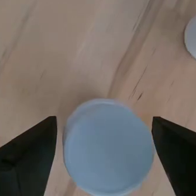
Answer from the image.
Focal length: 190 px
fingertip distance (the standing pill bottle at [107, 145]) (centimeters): 2.0
